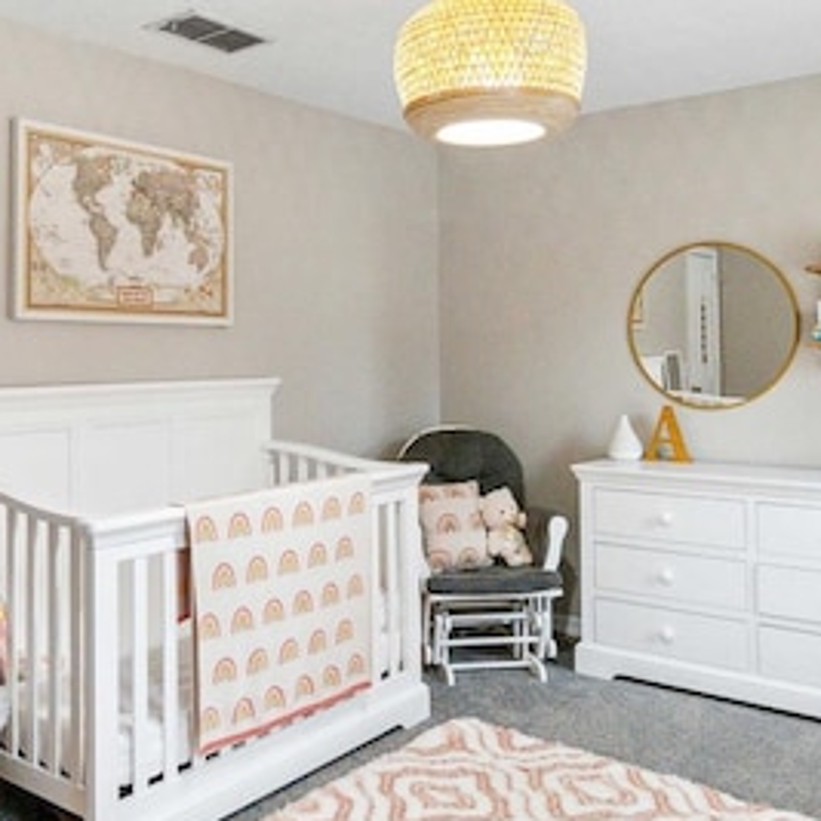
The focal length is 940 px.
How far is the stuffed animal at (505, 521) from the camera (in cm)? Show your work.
Opposite edges: (498, 487), (514, 566)
True size ≈ 34.9 cm
Size in pixels = √((514 − 498)² + (566 − 487)²) = 81 px
Distance = focal length × true size / size in pixels = 940 × 34.9 / 81 = 405.0 cm
